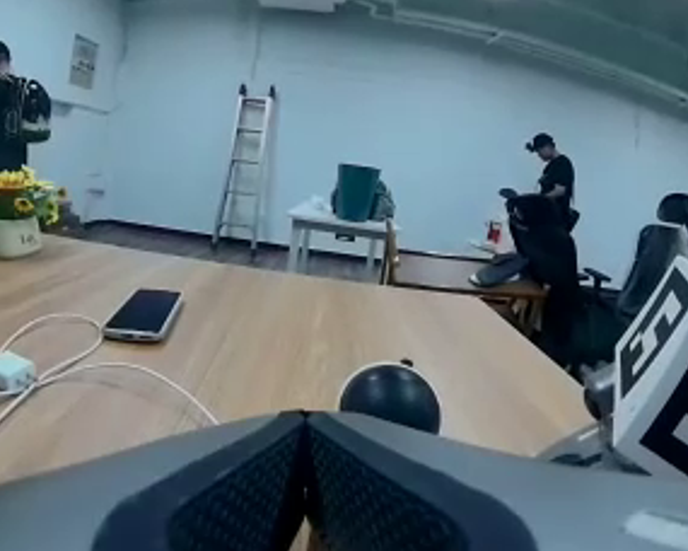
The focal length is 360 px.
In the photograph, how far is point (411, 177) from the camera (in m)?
4.073

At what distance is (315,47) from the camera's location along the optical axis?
370.9cm

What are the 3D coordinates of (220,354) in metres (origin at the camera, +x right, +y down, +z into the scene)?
(-0.146, 0.097, 0.421)

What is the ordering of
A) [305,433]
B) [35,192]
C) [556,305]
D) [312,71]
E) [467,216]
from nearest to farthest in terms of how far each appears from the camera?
[305,433]
[35,192]
[556,305]
[312,71]
[467,216]

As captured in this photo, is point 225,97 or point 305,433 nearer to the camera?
point 305,433

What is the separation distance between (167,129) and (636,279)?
4.607 meters

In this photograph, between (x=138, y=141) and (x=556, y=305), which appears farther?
(x=138, y=141)

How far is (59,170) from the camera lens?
3.032 meters

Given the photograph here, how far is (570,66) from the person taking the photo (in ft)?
12.304

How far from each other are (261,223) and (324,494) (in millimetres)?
4167

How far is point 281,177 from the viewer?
13.138ft

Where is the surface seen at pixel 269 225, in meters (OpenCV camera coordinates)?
(-0.863, -0.570, 4.117)

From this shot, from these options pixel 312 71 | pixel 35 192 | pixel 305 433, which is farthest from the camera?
pixel 312 71

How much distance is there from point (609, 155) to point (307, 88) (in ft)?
12.981

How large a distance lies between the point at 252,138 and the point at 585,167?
4149mm

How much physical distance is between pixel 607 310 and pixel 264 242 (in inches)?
132.98

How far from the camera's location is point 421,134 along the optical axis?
3.973 m

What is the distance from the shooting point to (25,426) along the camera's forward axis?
0.227 metres

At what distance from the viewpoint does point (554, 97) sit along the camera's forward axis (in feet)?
12.891

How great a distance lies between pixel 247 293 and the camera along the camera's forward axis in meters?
0.629

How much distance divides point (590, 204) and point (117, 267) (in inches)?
204.10

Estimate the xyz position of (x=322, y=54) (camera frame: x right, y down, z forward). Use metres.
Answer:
(-0.208, -2.532, 3.730)

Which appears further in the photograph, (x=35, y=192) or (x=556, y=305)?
(x=556, y=305)
